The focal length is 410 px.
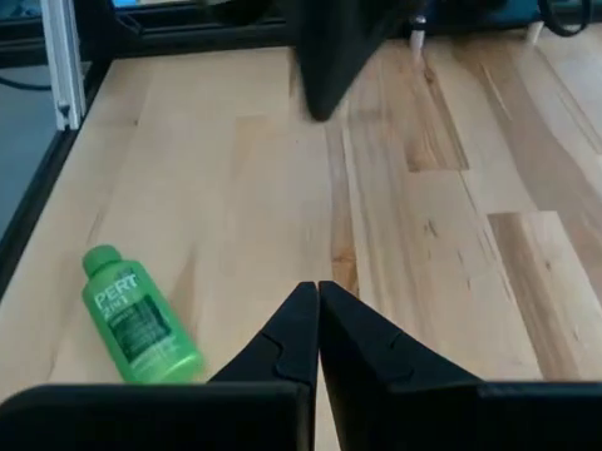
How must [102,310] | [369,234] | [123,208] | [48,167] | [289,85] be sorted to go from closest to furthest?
[102,310]
[369,234]
[123,208]
[48,167]
[289,85]

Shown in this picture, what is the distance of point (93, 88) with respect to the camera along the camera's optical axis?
385mm

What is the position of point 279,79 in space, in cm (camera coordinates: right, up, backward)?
(-2.0, 13.4, -37.4)

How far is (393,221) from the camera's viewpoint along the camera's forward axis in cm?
27.1

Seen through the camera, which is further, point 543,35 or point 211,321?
point 543,35

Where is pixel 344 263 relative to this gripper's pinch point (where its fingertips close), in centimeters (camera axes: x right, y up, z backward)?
(2.0, -0.5, -14.5)

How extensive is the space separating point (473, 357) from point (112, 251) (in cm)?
21.3

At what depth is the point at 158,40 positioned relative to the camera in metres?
0.404

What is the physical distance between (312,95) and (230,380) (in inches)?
5.87

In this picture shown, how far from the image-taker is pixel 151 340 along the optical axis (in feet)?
0.673

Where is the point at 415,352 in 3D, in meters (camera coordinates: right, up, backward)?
(0.019, -0.021, -0.067)

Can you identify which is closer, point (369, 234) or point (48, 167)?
point (369, 234)

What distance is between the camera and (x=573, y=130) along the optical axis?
31.2cm

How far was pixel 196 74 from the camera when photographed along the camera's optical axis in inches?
15.29

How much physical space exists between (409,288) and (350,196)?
7.8cm

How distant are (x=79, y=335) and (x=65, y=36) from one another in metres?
0.260

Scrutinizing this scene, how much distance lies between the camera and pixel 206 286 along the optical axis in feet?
0.819

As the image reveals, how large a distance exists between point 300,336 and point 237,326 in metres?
0.168

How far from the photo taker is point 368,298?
23.9 cm

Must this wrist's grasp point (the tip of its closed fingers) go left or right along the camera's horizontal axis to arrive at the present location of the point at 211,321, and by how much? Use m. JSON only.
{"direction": "left", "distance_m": 0.058}

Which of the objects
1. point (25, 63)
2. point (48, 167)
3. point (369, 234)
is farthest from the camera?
point (25, 63)

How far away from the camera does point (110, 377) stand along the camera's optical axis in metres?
0.219

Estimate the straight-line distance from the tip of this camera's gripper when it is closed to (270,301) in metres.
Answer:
0.137

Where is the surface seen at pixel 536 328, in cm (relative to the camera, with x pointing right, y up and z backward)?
(12.6, -5.5, -22.3)

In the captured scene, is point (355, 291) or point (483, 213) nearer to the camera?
point (355, 291)

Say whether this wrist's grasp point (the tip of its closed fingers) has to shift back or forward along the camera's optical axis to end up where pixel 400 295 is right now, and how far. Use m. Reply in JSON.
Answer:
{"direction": "forward", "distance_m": 0.130}

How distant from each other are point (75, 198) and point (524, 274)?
31.0 centimetres
